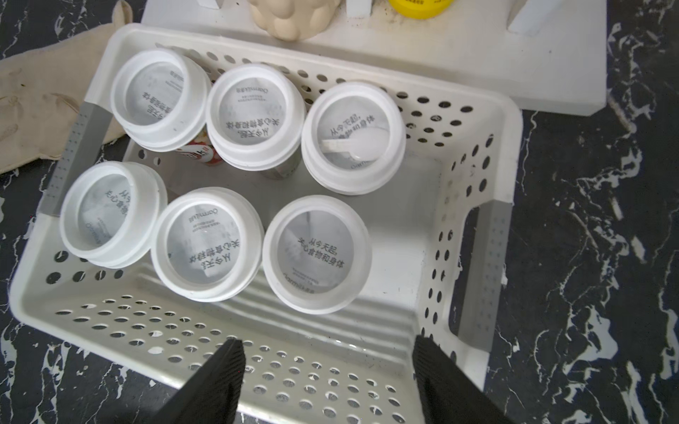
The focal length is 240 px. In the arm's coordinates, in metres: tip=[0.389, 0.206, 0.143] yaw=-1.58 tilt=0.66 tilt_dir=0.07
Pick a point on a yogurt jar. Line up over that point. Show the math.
Yogurt jar: at (317, 261)
Spot straight below the gripper: (339, 303)
Error right in the image: about -0.012 m
Error up in the image: about 0.034 m
Image right, in the arm's axes = (cos(yaw), sin(yaw)) = (cos(-1.58), sin(-1.58)) = (-0.009, -1.000)
Image up, in the arm's axes = (-sin(yaw), cos(yaw)) = (1.000, -0.009)
Move = error right * image right + error up * image up = -0.012 * (-0.009, -1.000) + 0.034 * (1.000, -0.009) = (0.034, 0.012) m
Target = tip + move = (0.389, 0.206) + (0.034, 0.012) = (0.423, 0.218) m
Distance to move = sqrt(0.034^2 + 0.012^2) = 0.036 m
Lined up before moving (within 0.02 m)? 0.036 >= 0.02, so no
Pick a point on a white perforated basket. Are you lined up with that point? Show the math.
White perforated basket: at (329, 365)
Spot straight below the gripper: (339, 303)
Error right in the image: about -0.009 m
Error up in the image: about -0.042 m
Image right, in the arm's axes = (cos(yaw), sin(yaw)) = (cos(-1.58), sin(-1.58)) = (-0.009, -1.000)
Image up, in the arm's axes = (-sin(yaw), cos(yaw)) = (1.000, -0.009)
Move = error right * image right + error up * image up = -0.009 * (-0.009, -1.000) + (-0.042) * (1.000, -0.009) = (-0.042, 0.009) m
Target = tip + move = (0.389, 0.206) + (-0.042, 0.009) = (0.347, 0.215) m
Distance to move = sqrt((-0.042)^2 + 0.009^2) = 0.043 m
Lined up (within 0.02 m)? 0.043 >= 0.02, so no
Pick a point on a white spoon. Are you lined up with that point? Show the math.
White spoon: at (366, 143)
Spot straight below the gripper: (339, 303)
Error right in the image: about 0.020 m
Error up in the image: about 0.107 m
Image right, in the arm's axes = (cos(yaw), sin(yaw)) = (cos(-1.58), sin(-1.58)) = (-0.009, -1.000)
Image up, in the arm's axes = (-sin(yaw), cos(yaw)) = (1.000, -0.009)
Move = error right * image right + error up * image up = 0.020 * (-0.009, -1.000) + 0.107 * (1.000, -0.009) = (0.107, -0.021) m
Target = tip + move = (0.389, 0.206) + (0.107, -0.021) = (0.496, 0.185) m
Distance to move = sqrt(0.107^2 + (-0.021)^2) = 0.109 m
Lined up (within 0.02 m)? 0.109 >= 0.02, so no
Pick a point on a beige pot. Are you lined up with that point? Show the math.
Beige pot: at (293, 19)
Spot straight below the gripper: (339, 303)
Error right in the image: about -0.040 m
Error up in the image: about 0.238 m
Image right, in the arm's axes = (cos(yaw), sin(yaw)) = (cos(-1.58), sin(-1.58)) = (-0.009, -1.000)
Image up, in the arm's axes = (-sin(yaw), cos(yaw)) = (1.000, -0.009)
Move = error right * image right + error up * image up = -0.040 * (-0.009, -1.000) + 0.238 * (1.000, -0.009) = (0.238, 0.038) m
Target = tip + move = (0.389, 0.206) + (0.238, 0.038) = (0.627, 0.244) m
Distance to move = sqrt(0.238^2 + 0.038^2) = 0.241 m
Lined up (within 0.02 m)? 0.241 >= 0.02, so no
